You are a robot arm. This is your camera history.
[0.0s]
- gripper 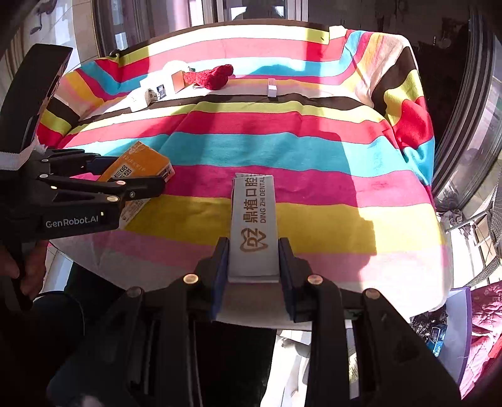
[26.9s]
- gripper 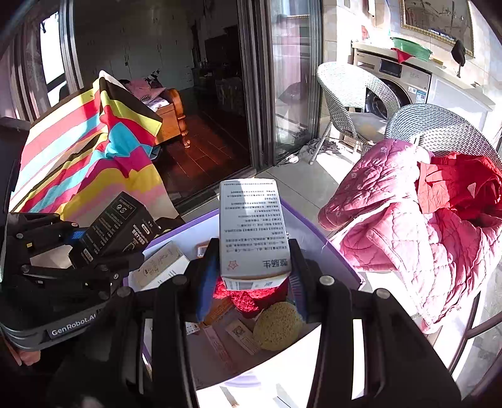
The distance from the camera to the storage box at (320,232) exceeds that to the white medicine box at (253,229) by 17.1 cm.
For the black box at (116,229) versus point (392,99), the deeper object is point (392,99).
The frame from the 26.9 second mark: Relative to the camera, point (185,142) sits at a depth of 162.3 cm.
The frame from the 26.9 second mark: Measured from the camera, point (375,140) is 77.9 cm away.
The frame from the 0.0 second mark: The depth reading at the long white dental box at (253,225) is 12.2 cm.
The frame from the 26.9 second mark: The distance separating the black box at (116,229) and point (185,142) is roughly 166.6 cm.
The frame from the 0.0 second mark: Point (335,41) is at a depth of 36.4 cm.
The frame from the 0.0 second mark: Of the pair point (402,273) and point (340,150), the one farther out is point (340,150).
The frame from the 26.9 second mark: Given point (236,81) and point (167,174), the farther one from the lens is point (236,81).
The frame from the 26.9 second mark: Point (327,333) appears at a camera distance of 4.8 cm.
